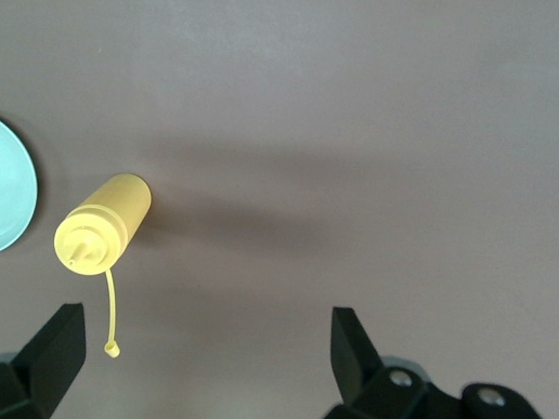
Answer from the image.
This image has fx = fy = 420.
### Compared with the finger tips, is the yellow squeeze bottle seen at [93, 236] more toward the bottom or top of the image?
Top

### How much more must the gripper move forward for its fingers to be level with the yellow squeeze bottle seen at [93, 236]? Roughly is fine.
Approximately 22 centimeters

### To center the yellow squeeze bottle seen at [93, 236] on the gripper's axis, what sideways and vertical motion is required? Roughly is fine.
Left: 12 centimeters, then down: 3 centimeters

